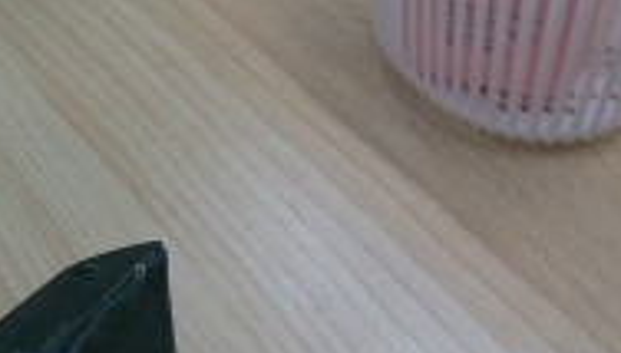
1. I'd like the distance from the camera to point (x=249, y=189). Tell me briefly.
Depth: 254 mm.
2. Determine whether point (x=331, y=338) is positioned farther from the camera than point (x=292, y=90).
no
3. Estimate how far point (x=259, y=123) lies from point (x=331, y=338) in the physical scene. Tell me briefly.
93 mm
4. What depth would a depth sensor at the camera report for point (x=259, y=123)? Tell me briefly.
Approximately 273 mm.
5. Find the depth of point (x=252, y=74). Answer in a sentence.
Its depth is about 290 mm.
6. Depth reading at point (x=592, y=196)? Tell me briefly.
Maybe 232 mm.
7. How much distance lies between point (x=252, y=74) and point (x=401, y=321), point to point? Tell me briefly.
Estimated: 123 mm.
